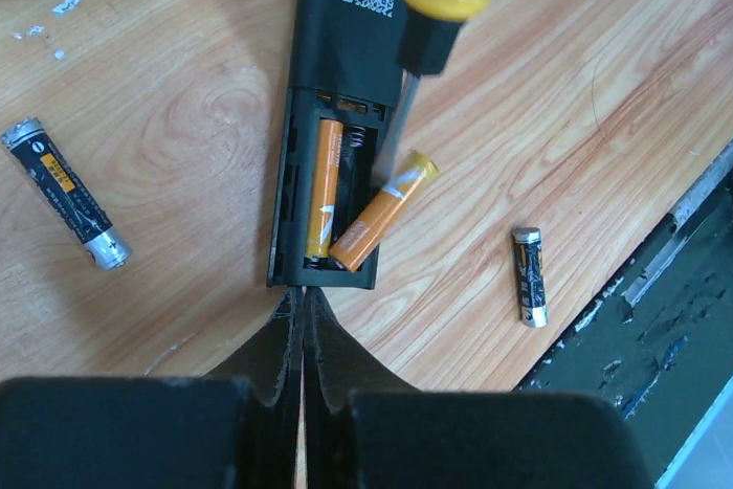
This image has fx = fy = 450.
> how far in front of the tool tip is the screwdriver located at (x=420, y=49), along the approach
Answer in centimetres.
It's 1.6 centimetres.
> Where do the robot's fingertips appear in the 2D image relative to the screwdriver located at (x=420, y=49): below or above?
In the 2D image, the robot's fingertips are below the screwdriver located at (x=420, y=49).
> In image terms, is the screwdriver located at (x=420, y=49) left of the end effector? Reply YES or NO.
NO
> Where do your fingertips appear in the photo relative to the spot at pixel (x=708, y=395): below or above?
The fingertips appear above the spot at pixel (x=708, y=395) in the photo.
